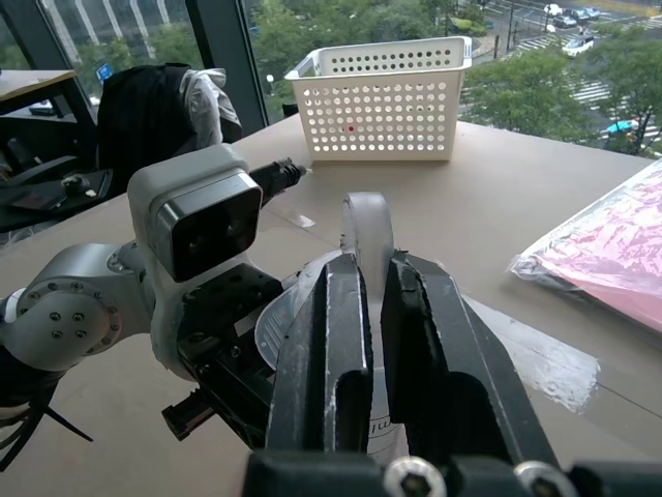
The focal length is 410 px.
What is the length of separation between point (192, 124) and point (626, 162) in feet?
3.41

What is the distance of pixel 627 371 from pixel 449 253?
0.18 metres

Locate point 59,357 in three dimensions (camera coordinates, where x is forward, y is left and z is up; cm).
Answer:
(23.9, 15.6, -6.4)

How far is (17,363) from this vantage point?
0.23 metres

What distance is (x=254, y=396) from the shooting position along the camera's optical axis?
15.7cm

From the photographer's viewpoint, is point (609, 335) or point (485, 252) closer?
point (609, 335)

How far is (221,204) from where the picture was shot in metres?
0.16

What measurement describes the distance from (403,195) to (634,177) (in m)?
0.25

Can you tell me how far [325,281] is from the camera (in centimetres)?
7.9

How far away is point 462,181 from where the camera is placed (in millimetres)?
531

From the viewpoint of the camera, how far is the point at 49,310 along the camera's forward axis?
0.23 meters

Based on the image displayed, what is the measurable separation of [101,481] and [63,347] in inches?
4.85

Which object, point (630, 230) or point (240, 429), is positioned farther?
point (630, 230)

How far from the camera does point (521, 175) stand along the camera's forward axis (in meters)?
0.52

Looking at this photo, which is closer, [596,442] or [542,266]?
[596,442]

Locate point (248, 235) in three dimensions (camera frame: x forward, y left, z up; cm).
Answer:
(18.6, 3.5, 0.6)

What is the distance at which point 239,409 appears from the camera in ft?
0.52
